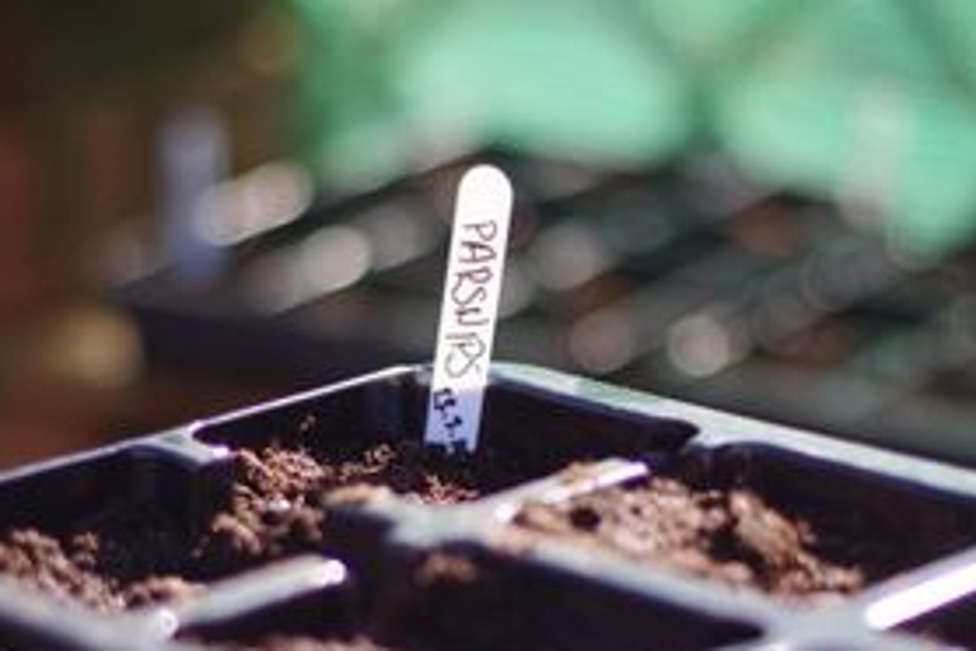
From where the picture was taken, the plastic marker stake at <470, 309> is about 1055 millimetres away.
From where the picture was taken, the point at <781, 467> is about 1063 millimetres away.
In camera coordinates, the point at <697, 551> has a depth of 1012 millimetres.
In the real scene, the point at <592, 617> and the plastic marker stake at <470, 309> are separated by 125 millimetres, point to point.
The distance from the camera to the point at <631, 631> is 958 millimetres.
The camera's distance to the point at <592, 617> comes out to 964 millimetres.
